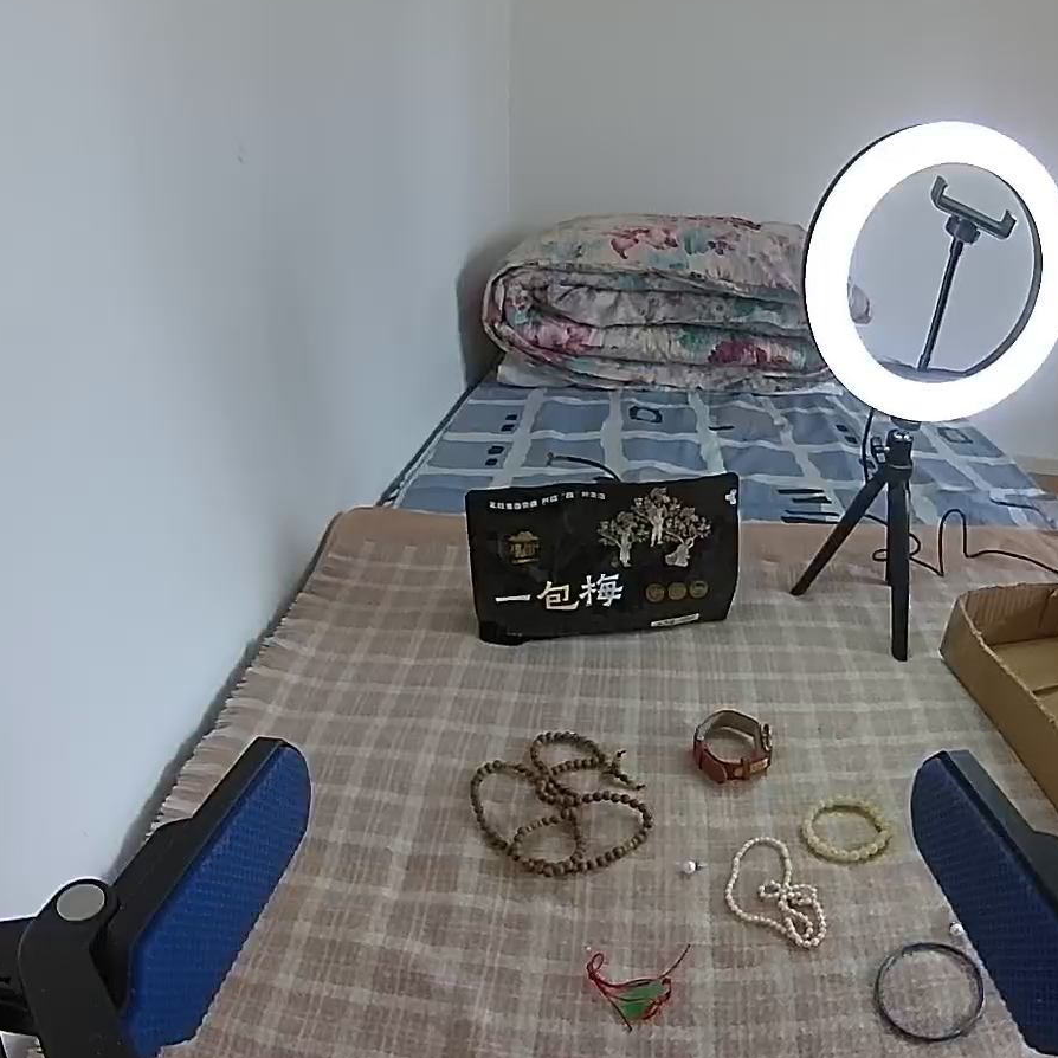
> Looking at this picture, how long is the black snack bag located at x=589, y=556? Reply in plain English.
The estimate for the length of the black snack bag located at x=589, y=556 is 9.2 in.
